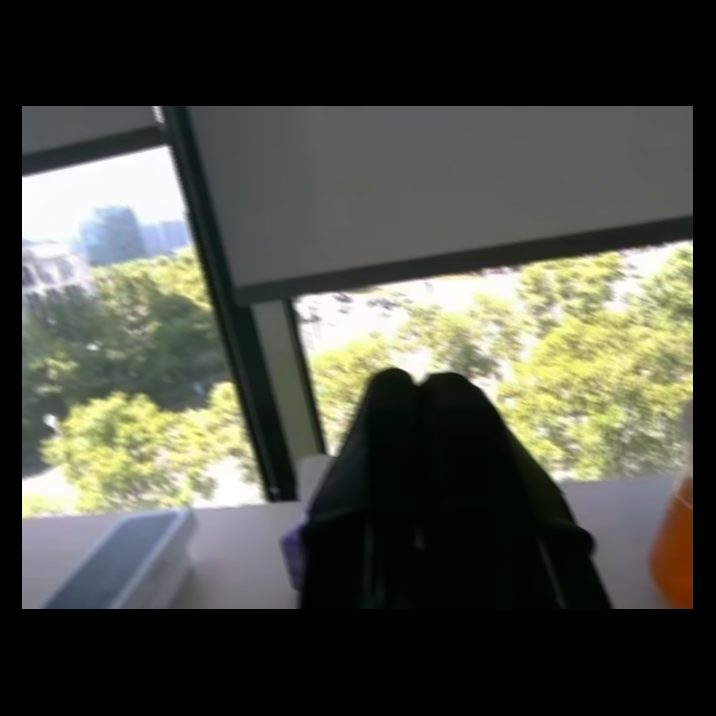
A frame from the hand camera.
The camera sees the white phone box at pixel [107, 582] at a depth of 40.0 centimetres.
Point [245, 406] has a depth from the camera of 74.4 centimetres.
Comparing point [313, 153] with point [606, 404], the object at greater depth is point [606, 404].
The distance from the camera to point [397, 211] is 63.2 centimetres.
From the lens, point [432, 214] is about 62.6 centimetres away.
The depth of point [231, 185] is 65.7 centimetres.
